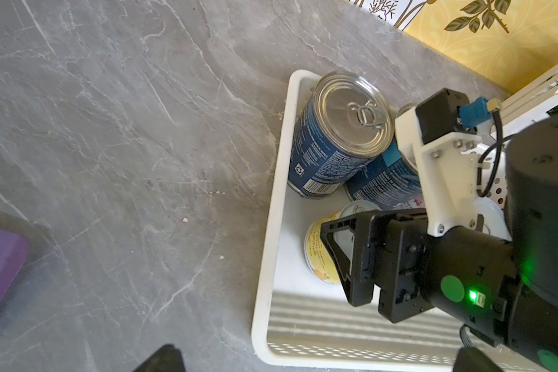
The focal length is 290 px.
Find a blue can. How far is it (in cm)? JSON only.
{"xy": [344, 128], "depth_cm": 25.9}
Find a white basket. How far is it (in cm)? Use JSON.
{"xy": [310, 329], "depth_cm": 29.9}
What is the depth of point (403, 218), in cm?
20.0
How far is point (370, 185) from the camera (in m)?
0.33
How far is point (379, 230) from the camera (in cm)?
19.9
